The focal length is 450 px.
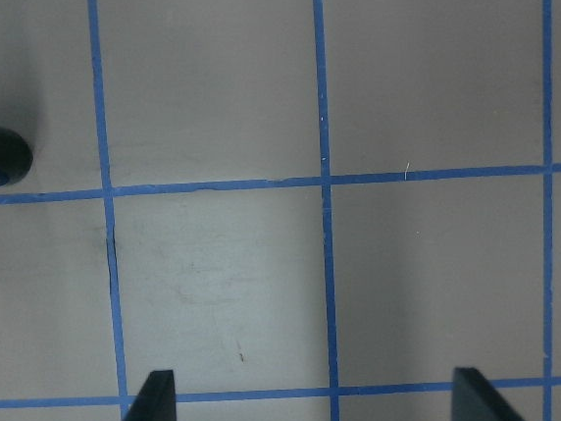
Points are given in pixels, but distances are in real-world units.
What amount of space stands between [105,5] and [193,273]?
0.994ft

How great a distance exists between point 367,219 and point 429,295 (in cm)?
11.0

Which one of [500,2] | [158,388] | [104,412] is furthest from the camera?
[104,412]

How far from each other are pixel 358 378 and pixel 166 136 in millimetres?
343

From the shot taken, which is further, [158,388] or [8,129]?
[8,129]

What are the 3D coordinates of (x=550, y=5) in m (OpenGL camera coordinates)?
(0.285, 0.216, -0.479)

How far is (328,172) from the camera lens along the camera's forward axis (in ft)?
1.621

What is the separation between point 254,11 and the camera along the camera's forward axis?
19.00 inches

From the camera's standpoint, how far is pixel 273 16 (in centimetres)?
48.3

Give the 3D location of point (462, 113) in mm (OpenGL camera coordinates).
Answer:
(195, 104, -488)

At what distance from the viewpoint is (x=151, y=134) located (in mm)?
493

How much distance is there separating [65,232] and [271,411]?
307 millimetres

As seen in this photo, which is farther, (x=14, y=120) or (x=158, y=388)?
(x=14, y=120)

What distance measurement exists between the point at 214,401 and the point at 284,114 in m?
0.332

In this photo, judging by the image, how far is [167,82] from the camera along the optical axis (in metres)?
0.488

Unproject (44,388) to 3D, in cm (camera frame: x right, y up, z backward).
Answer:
(-27.0, -20.3, -51.4)

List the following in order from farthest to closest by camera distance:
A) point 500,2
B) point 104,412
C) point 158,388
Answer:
point 104,412
point 500,2
point 158,388

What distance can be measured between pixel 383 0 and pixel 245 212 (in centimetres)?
26.8

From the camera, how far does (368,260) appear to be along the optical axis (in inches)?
19.71

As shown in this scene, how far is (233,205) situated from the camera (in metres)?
0.498

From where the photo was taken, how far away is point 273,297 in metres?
0.505

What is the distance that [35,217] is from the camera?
500 millimetres
